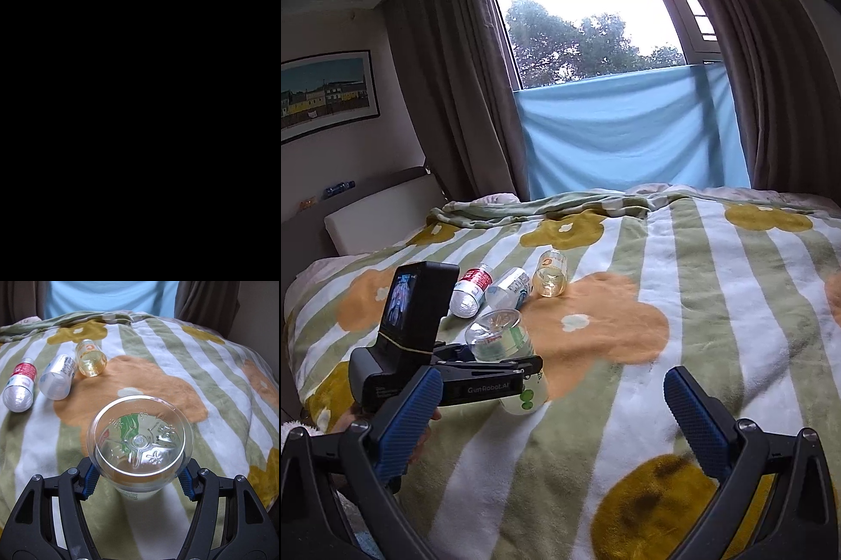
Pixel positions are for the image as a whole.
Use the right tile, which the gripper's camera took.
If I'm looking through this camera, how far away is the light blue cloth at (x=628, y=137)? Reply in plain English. In this image, the depth of the light blue cloth at (x=628, y=137) is roughly 107.2 cm.
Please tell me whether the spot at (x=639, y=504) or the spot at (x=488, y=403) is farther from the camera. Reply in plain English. Comparing how far the spot at (x=639, y=504) and the spot at (x=488, y=403) are from the camera, the farther is the spot at (x=488, y=403).
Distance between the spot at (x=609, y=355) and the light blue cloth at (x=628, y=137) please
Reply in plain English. The 3D distance between the spot at (x=609, y=355) and the light blue cloth at (x=628, y=137) comes to 109.8 cm.
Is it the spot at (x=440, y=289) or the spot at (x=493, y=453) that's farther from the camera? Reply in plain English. Comparing the spot at (x=493, y=453) and the spot at (x=440, y=289), the more distant object is the spot at (x=493, y=453).
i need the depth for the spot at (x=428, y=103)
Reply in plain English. The spot at (x=428, y=103) lies at roughly 104.7 cm from the camera.
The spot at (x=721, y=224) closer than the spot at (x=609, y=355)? No
